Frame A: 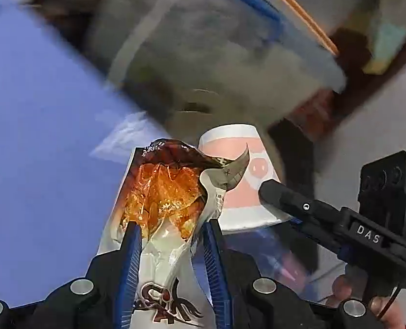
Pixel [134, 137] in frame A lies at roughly 31.7 centimetres from the camera.
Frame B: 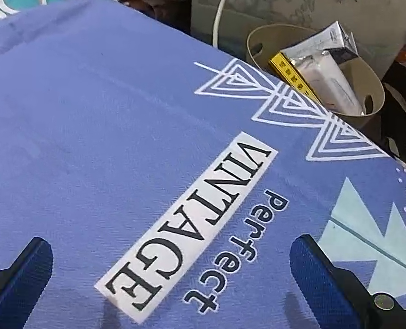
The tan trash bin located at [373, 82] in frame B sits 40.0 centimetres from the camera.
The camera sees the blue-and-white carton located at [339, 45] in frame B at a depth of 36.6 centimetres.
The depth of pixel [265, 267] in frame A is 31.4 centimetres.
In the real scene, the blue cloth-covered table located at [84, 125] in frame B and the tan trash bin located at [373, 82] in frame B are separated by 41.5 centimetres, point to point.
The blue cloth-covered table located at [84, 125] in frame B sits 24.0 centimetres from the camera.
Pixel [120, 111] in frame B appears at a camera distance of 25.6 centimetres.
